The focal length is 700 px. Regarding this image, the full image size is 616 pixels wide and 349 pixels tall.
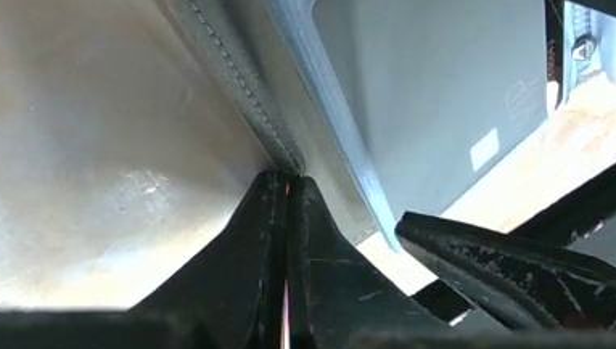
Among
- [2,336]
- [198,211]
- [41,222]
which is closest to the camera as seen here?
[2,336]

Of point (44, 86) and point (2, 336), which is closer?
point (2, 336)

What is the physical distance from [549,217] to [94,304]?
0.176 metres

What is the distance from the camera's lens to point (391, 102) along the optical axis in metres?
0.137

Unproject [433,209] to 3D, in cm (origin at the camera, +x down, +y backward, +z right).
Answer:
(0.8, -17.2, 3.0)

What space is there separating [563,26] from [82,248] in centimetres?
11.2

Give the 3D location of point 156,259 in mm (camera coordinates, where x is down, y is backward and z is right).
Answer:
(18, -150, -32)

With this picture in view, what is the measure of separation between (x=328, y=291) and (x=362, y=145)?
0.061 metres

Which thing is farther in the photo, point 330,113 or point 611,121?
point 611,121

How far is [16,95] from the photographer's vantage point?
0.104m

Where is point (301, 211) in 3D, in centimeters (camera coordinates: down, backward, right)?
(0.6, -11.7, -0.1)

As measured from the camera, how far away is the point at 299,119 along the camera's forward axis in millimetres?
136

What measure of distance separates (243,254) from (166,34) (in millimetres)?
38

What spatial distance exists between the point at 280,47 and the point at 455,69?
4.0 cm

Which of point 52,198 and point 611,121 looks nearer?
point 52,198

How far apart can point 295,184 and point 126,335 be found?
0.331ft

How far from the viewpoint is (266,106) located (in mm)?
131

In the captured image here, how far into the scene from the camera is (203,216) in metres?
0.148

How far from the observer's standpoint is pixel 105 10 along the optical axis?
0.101 m

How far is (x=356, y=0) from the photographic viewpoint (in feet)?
0.379

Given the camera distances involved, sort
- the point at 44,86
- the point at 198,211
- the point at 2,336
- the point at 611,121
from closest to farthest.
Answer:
the point at 2,336 → the point at 44,86 → the point at 198,211 → the point at 611,121

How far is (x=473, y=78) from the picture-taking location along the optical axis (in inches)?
5.73

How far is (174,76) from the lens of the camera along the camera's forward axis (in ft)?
0.383
